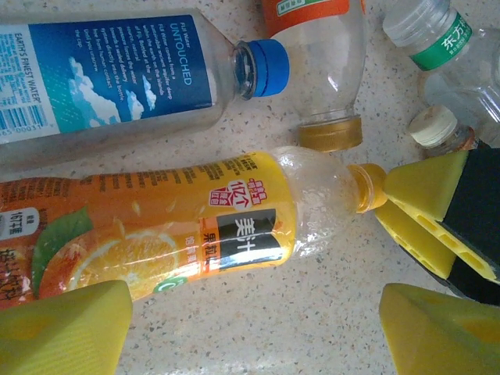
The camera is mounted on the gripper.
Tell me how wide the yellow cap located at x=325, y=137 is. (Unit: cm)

1.7 centimetres

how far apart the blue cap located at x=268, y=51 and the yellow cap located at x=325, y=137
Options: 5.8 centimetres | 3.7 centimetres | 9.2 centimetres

5.8 centimetres

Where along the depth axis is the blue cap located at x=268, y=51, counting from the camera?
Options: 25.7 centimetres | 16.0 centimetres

16.0 centimetres

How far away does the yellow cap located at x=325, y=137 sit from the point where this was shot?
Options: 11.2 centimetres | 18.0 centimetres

18.0 centimetres

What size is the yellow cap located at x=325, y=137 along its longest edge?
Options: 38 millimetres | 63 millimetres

38 millimetres

